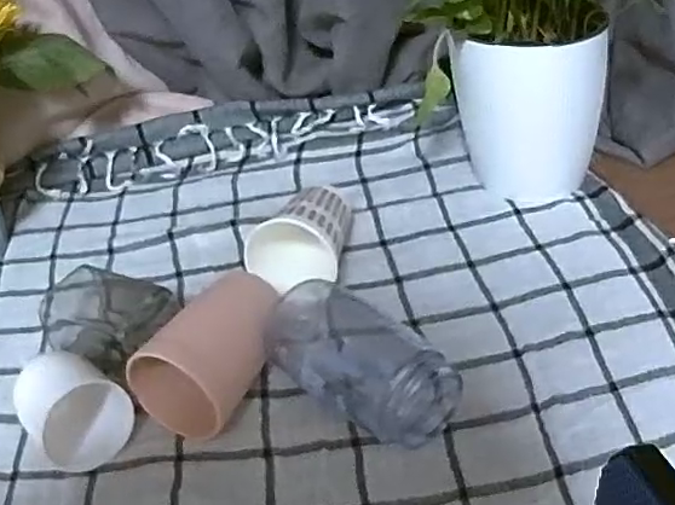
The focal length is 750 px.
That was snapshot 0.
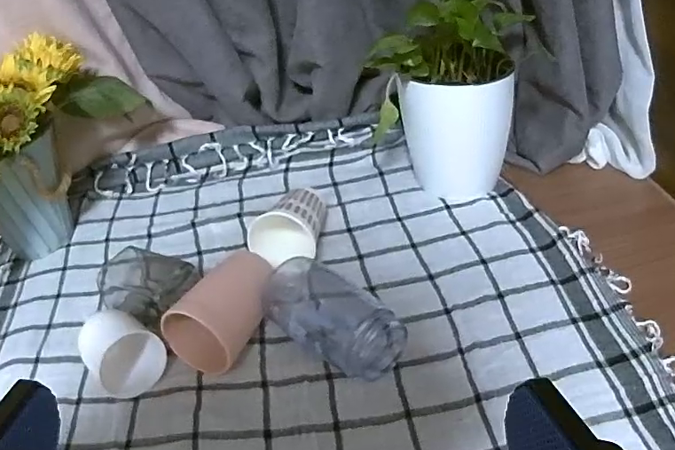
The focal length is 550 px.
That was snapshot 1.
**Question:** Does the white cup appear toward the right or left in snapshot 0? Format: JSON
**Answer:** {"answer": "left"}

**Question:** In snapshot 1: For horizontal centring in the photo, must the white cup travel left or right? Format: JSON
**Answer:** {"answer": "right"}

